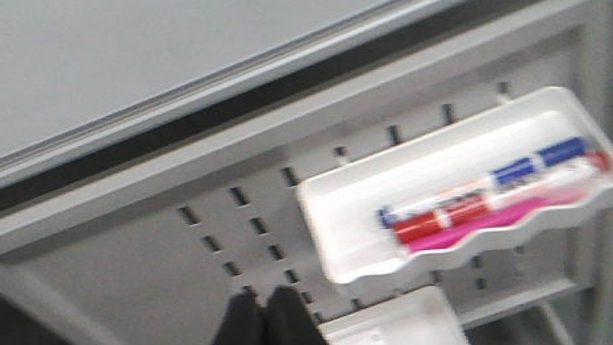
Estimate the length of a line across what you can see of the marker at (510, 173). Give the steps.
Actual size ≈ 14.2 cm
Opposite edges: (381, 221), (587, 145)
Apparent size = √((587 − 381)² + (221 − 145)²) = 220 px
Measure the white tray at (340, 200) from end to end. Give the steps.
Actual size ≈ 19.9 cm
Opposite edges: (318, 251), (607, 138)
Apparent size = √((607 − 318)² + (251 − 138)²) = 310 px
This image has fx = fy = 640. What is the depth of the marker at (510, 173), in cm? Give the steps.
Distance from the camera = focal length × actual size / apparent size = 640 × 14.2 / 220 = 41.3 cm
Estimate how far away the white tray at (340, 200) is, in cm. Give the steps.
Distance from the camera = focal length × actual size / apparent size = 640 × 19.9 / 310 = 41.1 cm
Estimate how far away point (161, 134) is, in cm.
40.3
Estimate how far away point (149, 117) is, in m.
0.367
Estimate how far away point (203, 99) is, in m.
0.368
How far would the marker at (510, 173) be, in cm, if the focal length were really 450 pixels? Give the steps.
Distance from the camera = focal length × actual size / apparent size = 450 × 14.2 / 220 = 29.0 cm
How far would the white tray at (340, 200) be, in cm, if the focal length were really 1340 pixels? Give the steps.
Distance from the camera = focal length × actual size / apparent size = 1340 × 19.9 / 310 = 86.0 cm
